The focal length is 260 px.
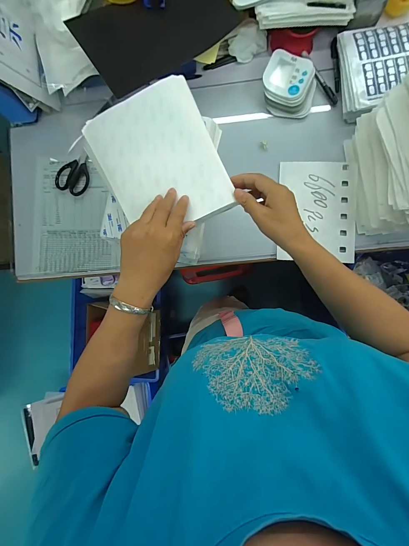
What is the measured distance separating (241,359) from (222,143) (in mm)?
512

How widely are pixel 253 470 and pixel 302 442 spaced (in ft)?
0.158

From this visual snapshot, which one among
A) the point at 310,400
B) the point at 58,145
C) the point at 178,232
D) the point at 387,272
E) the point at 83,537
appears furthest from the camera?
the point at 387,272

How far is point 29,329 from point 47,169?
1.235 m

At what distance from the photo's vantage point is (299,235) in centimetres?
35.5

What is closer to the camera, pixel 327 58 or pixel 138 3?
pixel 138 3

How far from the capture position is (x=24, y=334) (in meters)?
1.515

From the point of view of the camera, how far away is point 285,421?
0.783 ft

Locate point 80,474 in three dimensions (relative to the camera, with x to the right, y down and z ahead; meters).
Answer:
(-0.112, 0.182, 0.238)

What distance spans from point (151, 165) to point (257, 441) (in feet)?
1.268

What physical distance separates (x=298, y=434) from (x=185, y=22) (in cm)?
73.5

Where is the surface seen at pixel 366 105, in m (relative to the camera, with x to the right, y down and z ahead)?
(0.335, -0.347, 0.545)

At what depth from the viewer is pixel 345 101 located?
0.574m

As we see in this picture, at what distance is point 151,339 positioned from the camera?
1.067 m

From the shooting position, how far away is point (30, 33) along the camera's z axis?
0.575 metres

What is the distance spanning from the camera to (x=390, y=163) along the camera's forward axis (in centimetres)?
47.7

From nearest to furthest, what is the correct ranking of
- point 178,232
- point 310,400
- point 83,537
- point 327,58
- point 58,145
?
point 83,537 < point 310,400 < point 178,232 < point 327,58 < point 58,145

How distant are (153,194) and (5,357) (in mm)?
1607

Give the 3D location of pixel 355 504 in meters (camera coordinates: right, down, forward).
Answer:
(0.100, 0.154, 0.175)

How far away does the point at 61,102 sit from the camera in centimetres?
63.9

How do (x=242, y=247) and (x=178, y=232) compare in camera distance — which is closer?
(x=178, y=232)

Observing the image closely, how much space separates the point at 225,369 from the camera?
0.953 ft

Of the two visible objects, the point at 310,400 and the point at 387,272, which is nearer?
the point at 310,400
